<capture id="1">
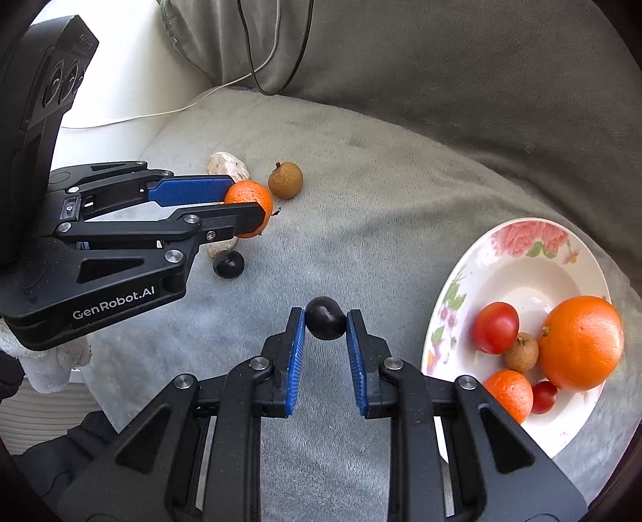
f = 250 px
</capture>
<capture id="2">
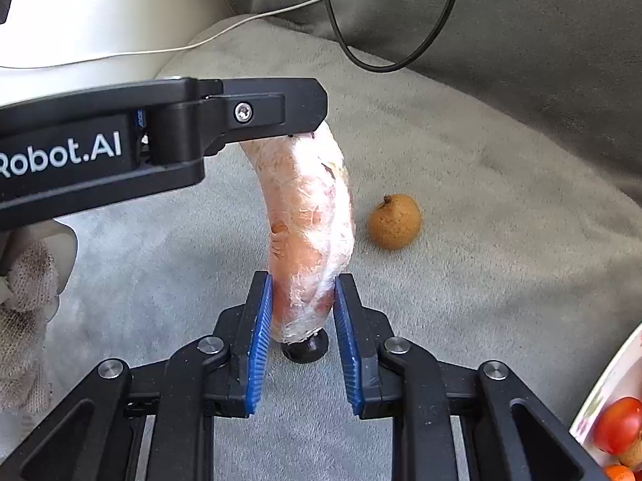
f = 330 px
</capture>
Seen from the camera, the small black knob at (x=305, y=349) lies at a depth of 15.6 centimetres.
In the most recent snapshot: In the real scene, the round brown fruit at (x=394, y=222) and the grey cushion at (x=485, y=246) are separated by 5.6 centimetres, point to point.
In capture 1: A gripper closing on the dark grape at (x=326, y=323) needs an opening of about 2.0 centimetres.
